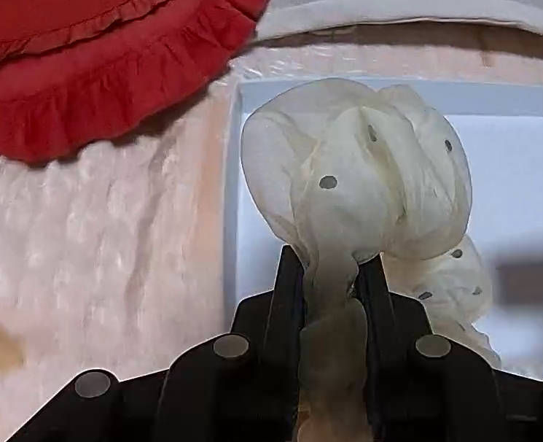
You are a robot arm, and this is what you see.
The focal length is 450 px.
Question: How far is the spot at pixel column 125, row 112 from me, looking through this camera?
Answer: ~29.7 cm

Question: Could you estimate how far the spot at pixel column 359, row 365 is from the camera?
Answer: ~9.8 cm

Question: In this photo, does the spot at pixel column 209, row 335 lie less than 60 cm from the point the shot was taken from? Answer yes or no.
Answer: yes

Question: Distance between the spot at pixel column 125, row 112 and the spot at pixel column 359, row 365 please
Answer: ~25.6 cm

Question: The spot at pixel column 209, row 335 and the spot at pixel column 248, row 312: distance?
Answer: ~17.0 cm

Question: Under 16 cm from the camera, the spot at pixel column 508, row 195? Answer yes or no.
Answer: no

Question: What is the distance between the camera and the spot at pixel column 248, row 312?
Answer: ~9.9 cm

